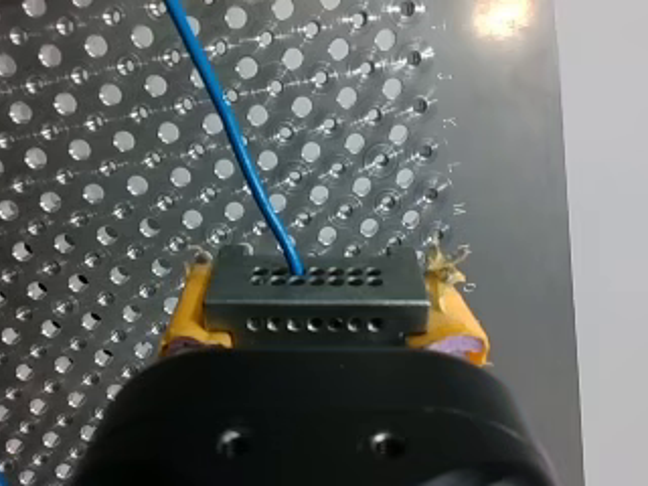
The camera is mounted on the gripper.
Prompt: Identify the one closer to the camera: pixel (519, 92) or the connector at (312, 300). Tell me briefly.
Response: The connector at (312, 300) is closer to the camera.

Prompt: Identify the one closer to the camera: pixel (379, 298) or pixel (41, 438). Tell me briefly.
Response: Pixel (379, 298) is closer to the camera.

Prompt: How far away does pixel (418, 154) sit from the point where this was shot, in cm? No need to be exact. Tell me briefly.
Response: That's 31 centimeters.

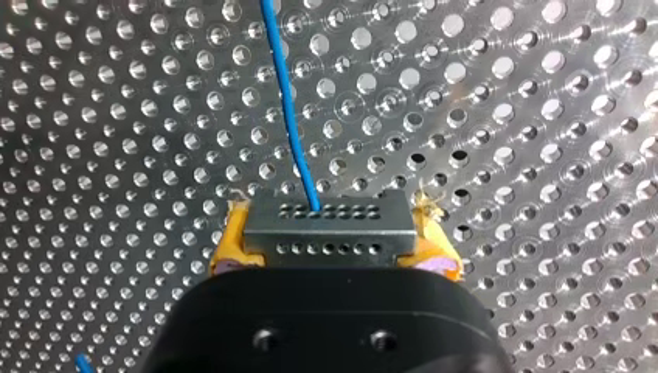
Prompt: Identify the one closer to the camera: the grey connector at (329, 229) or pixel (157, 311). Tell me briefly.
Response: The grey connector at (329, 229) is closer to the camera.

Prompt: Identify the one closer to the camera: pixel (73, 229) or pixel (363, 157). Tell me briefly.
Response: Pixel (363, 157) is closer to the camera.

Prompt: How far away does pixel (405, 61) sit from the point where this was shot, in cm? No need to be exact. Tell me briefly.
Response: That's 22 centimeters.

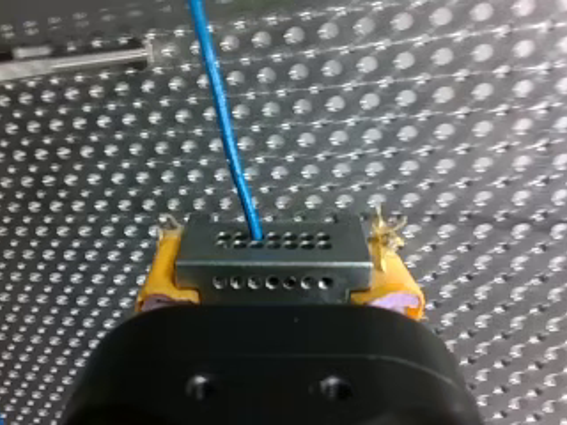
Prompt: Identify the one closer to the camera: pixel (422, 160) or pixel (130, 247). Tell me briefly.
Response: Pixel (422, 160) is closer to the camera.

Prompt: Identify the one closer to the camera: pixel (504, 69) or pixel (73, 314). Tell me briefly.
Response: Pixel (504, 69) is closer to the camera.

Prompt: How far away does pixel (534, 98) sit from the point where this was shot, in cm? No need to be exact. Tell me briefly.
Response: That's 31 centimeters.

